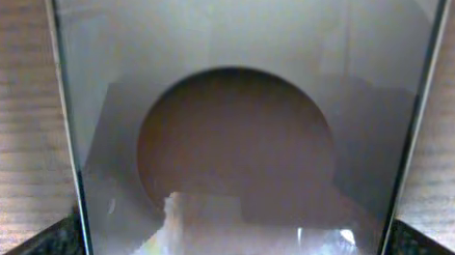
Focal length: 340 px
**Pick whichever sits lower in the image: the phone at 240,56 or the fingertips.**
The fingertips are lower in the image.

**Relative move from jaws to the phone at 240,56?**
Move the gripper 0 centimeters right, 5 centimeters up and 0 centimeters back.

